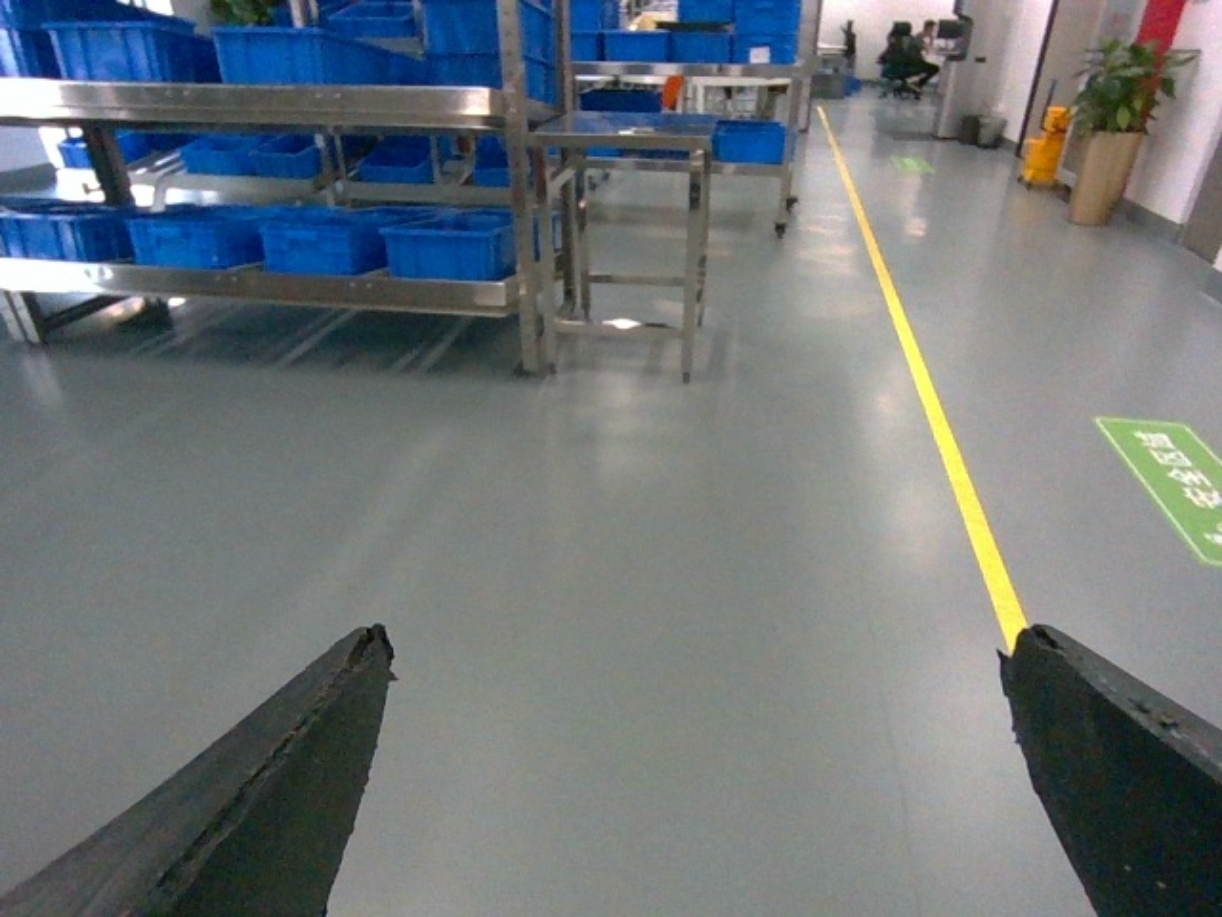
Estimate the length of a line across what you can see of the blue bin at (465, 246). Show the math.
Physical size ≈ 38.5 cm
Endpoints: (386, 246), (512, 246)
Size in the image = 512 − 386 = 126 px
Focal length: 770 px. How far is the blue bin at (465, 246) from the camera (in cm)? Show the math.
Distance from the camera = focal length × physical size / size in the image = 770 × 38.5 / 126 = 235.3 cm
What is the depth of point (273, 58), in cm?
217.7
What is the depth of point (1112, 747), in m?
0.08
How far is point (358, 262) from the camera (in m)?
2.49
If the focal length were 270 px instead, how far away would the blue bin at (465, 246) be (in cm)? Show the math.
Distance from the camera = focal length × physical size / size in the image = 270 × 38.5 / 126 = 82.5 cm
